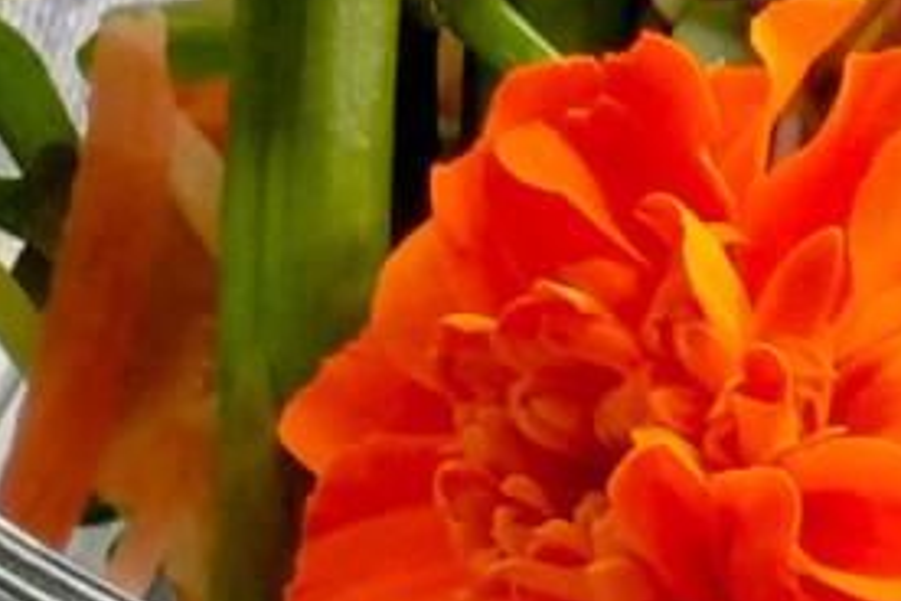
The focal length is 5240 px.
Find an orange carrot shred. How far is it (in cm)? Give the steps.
Position in the image: (93, 279)
Endpoints: (37, 540), (155, 11)
Apparent size = sqrt((155 - 37)^2 + (540 - 11)^2) = 542 px
Real size ≈ 2.8 cm
Depth = focal length * real size / apparent size = 5240 * 2.8 / 542 = 27.1 cm
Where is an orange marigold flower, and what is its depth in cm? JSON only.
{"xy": [726, 534], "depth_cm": 22.2}
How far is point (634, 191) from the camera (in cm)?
23.0
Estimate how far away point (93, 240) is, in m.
0.269
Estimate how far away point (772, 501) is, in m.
0.220
